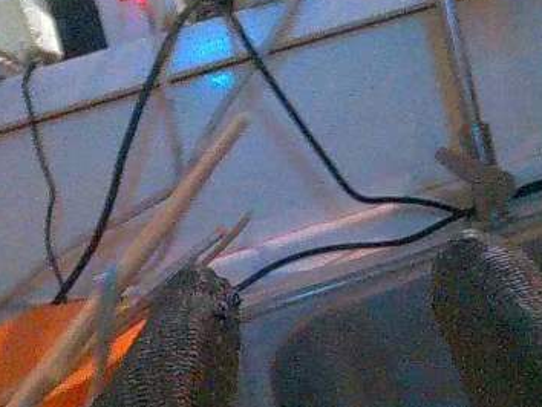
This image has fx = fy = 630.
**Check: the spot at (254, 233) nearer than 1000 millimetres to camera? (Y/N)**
Y

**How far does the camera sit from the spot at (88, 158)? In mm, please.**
523 millimetres

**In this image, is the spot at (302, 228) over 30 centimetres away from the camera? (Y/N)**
Y

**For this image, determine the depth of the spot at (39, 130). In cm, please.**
52.1 centimetres

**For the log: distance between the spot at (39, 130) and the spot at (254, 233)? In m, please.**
0.199 metres

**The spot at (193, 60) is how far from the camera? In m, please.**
0.518 metres

